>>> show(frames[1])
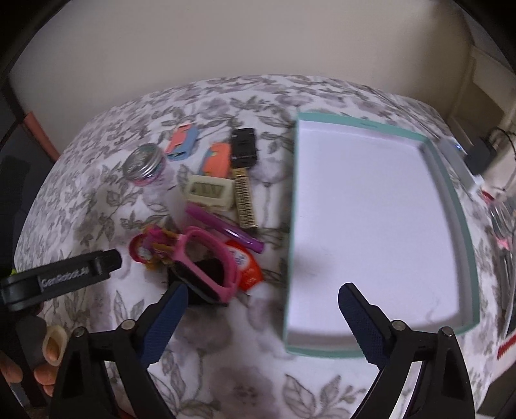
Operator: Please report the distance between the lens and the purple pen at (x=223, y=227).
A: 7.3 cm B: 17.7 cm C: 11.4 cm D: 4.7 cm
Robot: B
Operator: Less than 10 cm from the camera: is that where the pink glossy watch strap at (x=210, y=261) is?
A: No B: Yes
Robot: A
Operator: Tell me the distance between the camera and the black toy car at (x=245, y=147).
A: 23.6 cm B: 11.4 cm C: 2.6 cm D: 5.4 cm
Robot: A
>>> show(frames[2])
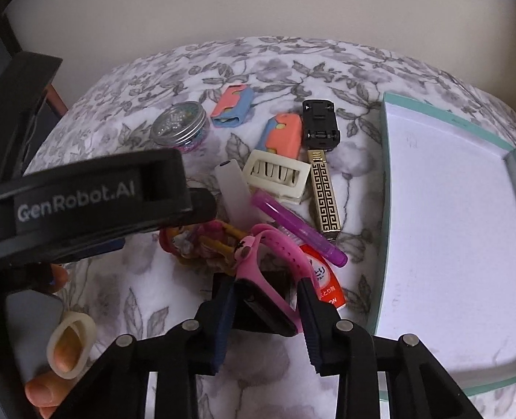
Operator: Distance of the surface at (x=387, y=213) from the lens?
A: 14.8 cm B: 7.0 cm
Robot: A
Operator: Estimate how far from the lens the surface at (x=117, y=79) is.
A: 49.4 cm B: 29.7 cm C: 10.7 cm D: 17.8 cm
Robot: A
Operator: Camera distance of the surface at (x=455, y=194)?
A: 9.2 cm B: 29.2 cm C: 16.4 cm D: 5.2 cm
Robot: C
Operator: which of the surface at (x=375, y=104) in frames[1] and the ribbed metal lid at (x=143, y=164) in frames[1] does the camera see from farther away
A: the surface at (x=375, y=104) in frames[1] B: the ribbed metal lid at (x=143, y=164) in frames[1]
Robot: A
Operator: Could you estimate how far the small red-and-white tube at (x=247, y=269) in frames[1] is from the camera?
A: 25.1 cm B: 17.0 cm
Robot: B
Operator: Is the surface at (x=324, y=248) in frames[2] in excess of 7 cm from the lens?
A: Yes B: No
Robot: A
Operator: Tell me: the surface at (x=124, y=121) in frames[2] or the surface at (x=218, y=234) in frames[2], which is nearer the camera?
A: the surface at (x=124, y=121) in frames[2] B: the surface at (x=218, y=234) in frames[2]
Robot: B
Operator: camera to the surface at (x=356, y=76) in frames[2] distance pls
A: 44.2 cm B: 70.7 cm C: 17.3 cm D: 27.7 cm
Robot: D
